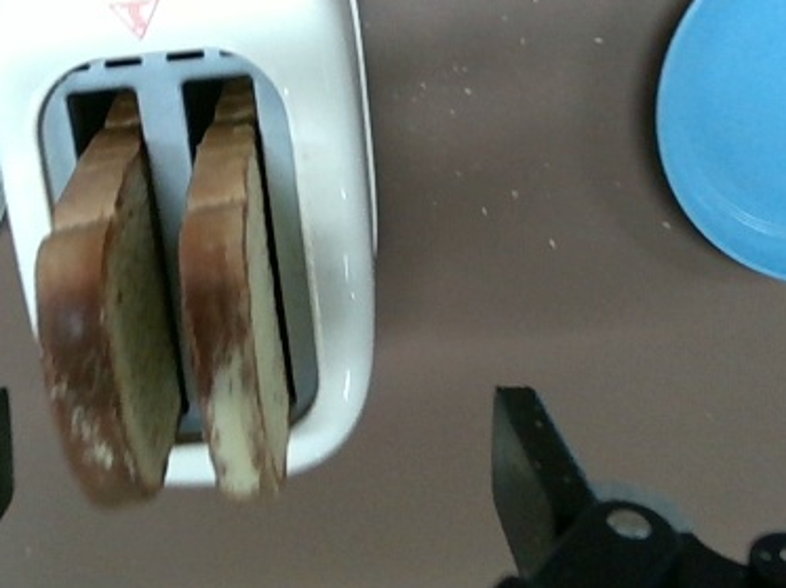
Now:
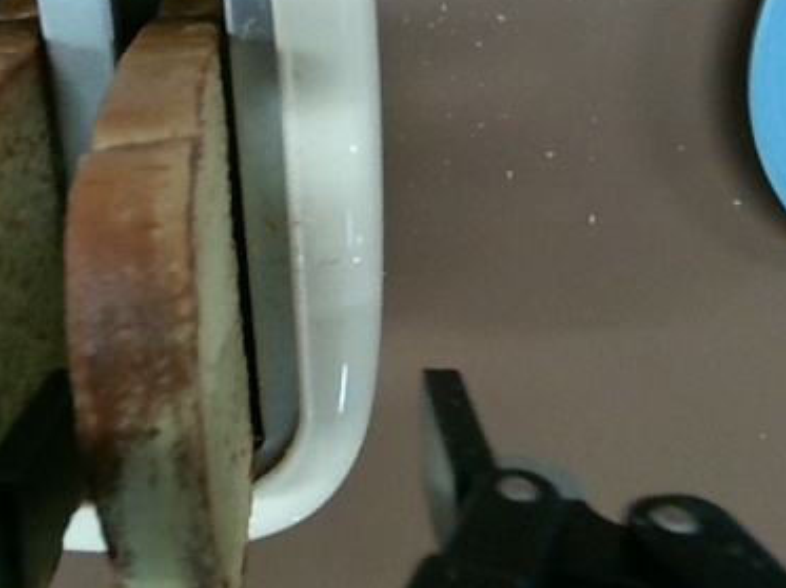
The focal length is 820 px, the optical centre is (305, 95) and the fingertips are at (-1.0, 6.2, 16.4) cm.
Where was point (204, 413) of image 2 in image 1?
[257, 359]
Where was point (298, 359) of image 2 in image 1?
[315, 341]
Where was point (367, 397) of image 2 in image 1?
[366, 371]
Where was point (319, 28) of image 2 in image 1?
[318, 125]
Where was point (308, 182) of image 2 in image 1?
[315, 223]
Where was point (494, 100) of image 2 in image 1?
[467, 154]
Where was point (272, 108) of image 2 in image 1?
[290, 177]
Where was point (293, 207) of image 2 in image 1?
[306, 239]
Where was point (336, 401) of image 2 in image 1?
[343, 372]
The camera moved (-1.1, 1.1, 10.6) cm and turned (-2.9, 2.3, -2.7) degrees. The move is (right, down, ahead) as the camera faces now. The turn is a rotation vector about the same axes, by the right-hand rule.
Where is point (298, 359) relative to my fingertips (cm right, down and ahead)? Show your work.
Match in image 1: (315, 341)
Lens distortion: small
Corrected for the turn = (315, 341) rotated by (2.9, -2.3, 2.7) degrees = (272, 296)
Shift in y = 296 - 359 = -63 px
Pixels from centre = 296 - 95 = 201 px
Depth = (focal length * move down - pixels from centre * move ahead) / shift = (820 * 1.1 - 201 * 10.6) / (-63) = (902 - 2130.6) / (-63) = -1228.6 / (-63) = 19.5 cm
Right of the camera = (x - centre x) * depth / focal length = (298 - 305) * 19.5 / 820 = -0.2 cm
Down from the camera = (y - centre y) * depth / focal length = (359 - 95) * 19.5 / 820 = 6.3 cm
Offset = (right, down, depth) - fingertips = (-0.2, 6.3, 19.5) - (-1.0, 6.2, 16.4) = (0.8, 0.1, 3.1) cm
Between the fingers? no
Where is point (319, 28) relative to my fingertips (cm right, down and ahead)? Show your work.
Match in image 1: (318, 125)
Lens distortion: small
Corrected for the turn = (318, 125) rotated by (2.9, -2.3, 2.7) degrees = (285, 83)
Shift in y = 83 - 28 = 55 px
Pixels from centre = 83 - 95 = -12 px
Depth = (focal length * move down - pixels from centre * move ahead) / shift = (820 * 1.1 - (-12) * 10.6) / 55 = (902 - (-127.2)) / 55 = 1029.2 / 55 = 18.7 cm
Right of the camera = (x - centre x) * depth / focal length = (319 - 305) * 18.7 / 820 = 0.3 cm
Down from the camera = (y - centre y) * depth / focal length = (28 - 95) * 18.7 / 820 = -1.5 cm
Offset = (right, down, depth) - fingertips = (0.3, -1.5, 18.7) - (-1.0, 6.2, 16.4) = (1.3, -7.7, 2.3) cm
Between the fingers? no
